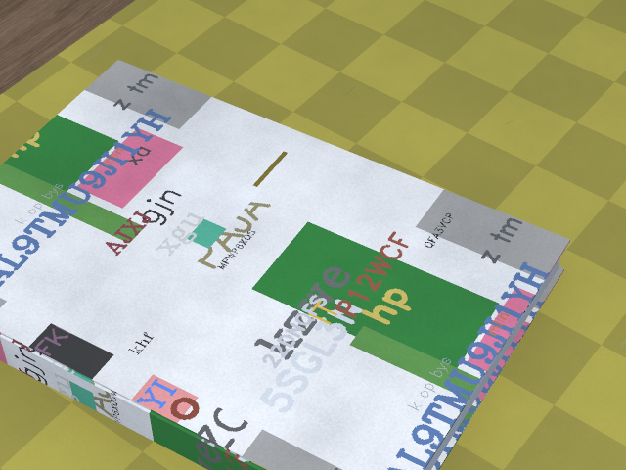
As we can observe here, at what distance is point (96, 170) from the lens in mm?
501

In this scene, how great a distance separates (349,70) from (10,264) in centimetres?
18.1

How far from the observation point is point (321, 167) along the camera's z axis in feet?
1.643

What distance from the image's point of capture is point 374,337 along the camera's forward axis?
1.451 feet

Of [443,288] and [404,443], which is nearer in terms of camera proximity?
[404,443]

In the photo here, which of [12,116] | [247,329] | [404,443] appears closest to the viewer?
[404,443]

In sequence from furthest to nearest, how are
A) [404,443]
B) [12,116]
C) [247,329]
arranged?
[12,116], [247,329], [404,443]

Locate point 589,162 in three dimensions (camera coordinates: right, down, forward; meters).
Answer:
(0.113, -0.030, 0.526)

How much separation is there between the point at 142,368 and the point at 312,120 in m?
0.156

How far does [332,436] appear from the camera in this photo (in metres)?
0.414

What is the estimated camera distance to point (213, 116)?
0.522 metres

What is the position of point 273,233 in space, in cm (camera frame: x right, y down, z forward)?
(-1.5, -0.1, 47.7)

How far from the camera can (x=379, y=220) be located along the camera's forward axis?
0.481m

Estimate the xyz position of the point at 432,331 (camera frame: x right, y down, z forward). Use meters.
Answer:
(0.041, 0.033, 0.444)

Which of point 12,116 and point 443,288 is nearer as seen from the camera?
point 443,288

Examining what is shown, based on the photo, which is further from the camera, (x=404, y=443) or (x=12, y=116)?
(x=12, y=116)

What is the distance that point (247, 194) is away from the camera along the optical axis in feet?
1.611

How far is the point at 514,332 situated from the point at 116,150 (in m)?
0.171

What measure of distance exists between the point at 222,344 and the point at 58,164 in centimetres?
11.3

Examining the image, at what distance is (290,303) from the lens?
0.453 metres

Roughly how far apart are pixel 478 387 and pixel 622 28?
223mm

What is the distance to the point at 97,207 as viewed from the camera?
48.7cm
